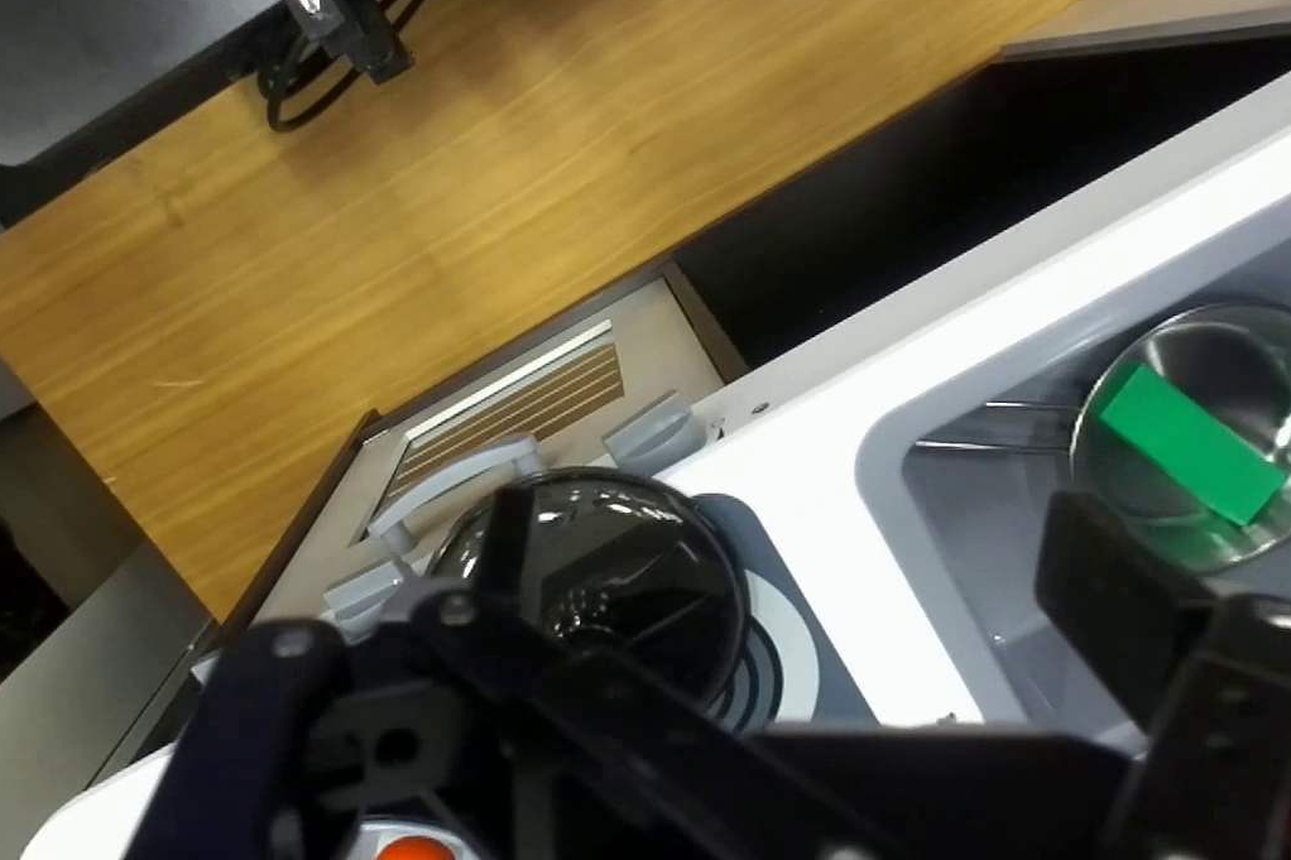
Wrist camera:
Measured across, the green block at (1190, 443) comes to 3cm.
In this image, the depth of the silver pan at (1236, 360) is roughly 40cm.
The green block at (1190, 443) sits 39cm from the camera.
